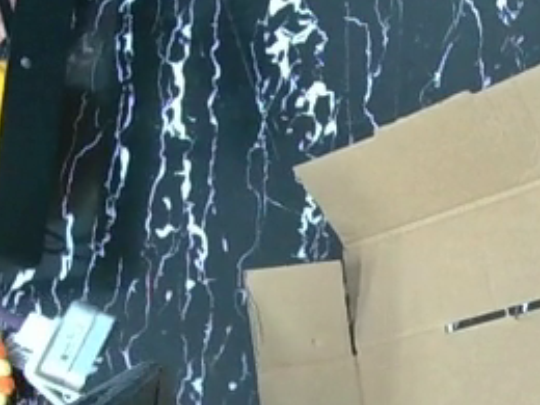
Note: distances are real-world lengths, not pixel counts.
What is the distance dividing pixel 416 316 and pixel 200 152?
220mm

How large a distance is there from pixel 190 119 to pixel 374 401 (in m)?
0.26

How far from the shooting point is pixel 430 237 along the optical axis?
1.484ft

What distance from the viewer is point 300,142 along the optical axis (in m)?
0.54

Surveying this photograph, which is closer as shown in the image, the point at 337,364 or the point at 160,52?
the point at 337,364

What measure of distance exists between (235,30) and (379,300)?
240 mm

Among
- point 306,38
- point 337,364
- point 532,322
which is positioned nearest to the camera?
point 532,322

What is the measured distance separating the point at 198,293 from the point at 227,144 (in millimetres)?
105

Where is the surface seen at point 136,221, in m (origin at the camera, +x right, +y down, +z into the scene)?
(-0.096, 0.015, 0.625)

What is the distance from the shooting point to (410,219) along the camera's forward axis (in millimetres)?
464

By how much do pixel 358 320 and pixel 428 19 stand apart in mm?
186

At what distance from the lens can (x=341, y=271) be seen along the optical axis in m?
0.48

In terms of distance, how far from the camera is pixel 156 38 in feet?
2.16

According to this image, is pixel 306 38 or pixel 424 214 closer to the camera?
pixel 424 214

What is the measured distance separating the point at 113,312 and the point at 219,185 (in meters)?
0.13

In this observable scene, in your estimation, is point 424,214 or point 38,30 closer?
point 424,214

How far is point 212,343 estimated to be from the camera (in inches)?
21.47

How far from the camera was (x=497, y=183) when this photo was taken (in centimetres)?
43.2

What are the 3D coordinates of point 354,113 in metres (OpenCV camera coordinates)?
(0.053, -0.056, 0.514)

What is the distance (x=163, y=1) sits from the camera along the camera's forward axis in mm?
665

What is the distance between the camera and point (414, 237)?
46.0cm

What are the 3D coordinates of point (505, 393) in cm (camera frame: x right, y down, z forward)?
(12.1, 9.8, 40.1)

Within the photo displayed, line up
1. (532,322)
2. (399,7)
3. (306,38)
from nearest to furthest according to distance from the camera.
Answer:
(532,322)
(399,7)
(306,38)
